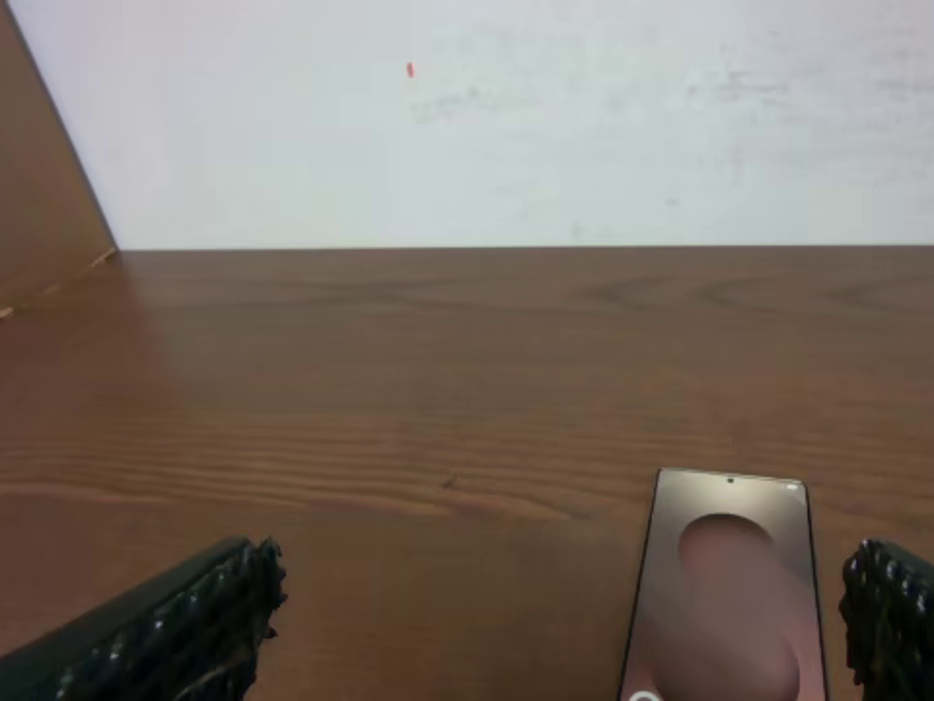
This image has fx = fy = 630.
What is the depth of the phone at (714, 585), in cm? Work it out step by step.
Real size ≈ 7.6 cm
Opposite edges: (639, 585), (816, 585)
Apparent size = 816 − 639 = 177 px
Depth = focal length × real size ÷ apparent size = 630 × 7.6 ÷ 177 = 27.1 cm
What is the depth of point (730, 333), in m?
0.467
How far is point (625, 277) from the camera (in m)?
0.557
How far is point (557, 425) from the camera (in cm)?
38.6
